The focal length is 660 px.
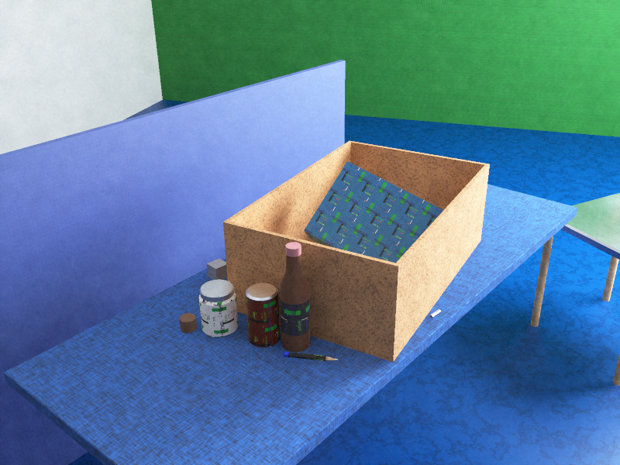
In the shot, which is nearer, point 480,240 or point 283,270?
point 283,270

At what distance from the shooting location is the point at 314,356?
1319mm

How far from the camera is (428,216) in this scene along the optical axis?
59.58 inches

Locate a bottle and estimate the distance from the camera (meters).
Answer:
(294,302), 1.294 meters

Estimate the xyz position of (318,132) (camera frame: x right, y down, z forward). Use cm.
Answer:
(3.2, -35.8, 234.7)

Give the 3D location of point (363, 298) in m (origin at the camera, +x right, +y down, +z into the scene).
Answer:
(0.104, 0.130, 1.288)

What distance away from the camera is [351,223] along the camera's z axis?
5.067ft

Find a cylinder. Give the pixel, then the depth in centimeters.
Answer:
[187, 322], 140.0 centimeters

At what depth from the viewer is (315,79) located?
7.386ft

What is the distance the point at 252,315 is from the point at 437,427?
3.110ft

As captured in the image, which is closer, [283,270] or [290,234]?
[283,270]

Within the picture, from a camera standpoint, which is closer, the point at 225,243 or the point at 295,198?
the point at 225,243

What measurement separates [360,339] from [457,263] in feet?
1.32

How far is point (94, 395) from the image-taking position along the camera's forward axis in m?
1.24

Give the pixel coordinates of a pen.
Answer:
[308, 356]

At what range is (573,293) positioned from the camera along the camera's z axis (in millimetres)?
2681

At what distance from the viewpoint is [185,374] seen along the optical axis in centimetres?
128.8

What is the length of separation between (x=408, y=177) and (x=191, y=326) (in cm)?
74.5

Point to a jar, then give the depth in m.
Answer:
[218,308], 1.357 m

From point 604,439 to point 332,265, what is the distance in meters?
1.20

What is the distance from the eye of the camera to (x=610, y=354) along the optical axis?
7.606ft
